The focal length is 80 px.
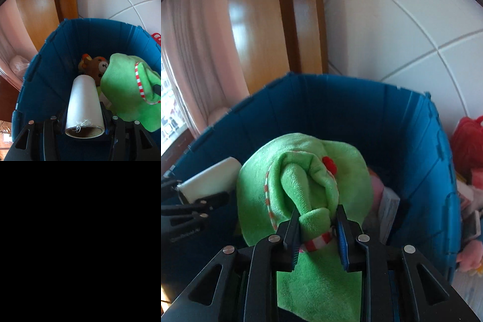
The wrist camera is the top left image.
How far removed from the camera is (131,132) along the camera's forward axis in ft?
0.171

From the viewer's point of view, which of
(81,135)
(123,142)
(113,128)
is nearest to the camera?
(123,142)

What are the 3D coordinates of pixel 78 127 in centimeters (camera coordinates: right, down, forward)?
(-0.2, 5.2, 7.3)

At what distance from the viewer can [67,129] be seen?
0.073 meters

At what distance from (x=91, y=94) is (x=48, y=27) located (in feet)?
1.318

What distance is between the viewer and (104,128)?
0.069 meters

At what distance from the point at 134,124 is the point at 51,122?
88 mm

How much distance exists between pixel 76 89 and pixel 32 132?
8.6 cm

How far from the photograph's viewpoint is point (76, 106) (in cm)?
9.1

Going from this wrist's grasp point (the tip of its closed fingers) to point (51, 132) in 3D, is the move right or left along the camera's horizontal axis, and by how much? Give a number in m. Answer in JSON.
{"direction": "left", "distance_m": 0.030}

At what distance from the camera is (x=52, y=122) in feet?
0.216

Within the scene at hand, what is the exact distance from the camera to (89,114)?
0.080m

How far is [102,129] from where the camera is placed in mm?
69

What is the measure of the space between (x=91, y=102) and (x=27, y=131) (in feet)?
0.275

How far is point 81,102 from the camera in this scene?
94 mm

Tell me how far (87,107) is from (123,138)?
5.6 cm

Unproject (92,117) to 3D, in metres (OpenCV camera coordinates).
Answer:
(0.013, 0.042, 0.077)

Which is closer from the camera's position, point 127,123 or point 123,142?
point 123,142

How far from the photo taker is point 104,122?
0.077m

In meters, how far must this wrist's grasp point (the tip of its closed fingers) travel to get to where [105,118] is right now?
0.057

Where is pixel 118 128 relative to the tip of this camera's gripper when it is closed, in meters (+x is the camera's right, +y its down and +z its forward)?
(0.031, 0.006, -0.076)

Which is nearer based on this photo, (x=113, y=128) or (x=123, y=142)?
(x=123, y=142)

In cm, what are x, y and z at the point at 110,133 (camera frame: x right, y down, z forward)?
(3.0, 5.3, 5.9)

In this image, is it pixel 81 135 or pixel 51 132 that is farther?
pixel 81 135

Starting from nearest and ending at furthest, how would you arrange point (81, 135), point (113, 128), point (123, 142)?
point (123, 142) < point (113, 128) < point (81, 135)
